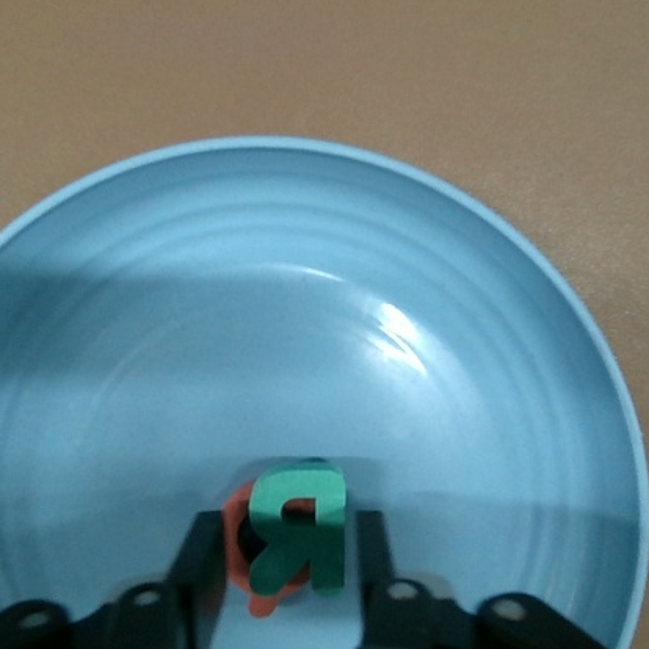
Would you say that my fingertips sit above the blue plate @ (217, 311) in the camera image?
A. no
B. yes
A.

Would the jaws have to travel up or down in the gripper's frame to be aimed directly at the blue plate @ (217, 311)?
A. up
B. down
A.

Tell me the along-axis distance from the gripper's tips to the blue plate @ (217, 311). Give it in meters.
0.014 meters

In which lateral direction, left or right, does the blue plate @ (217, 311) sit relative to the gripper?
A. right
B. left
B.

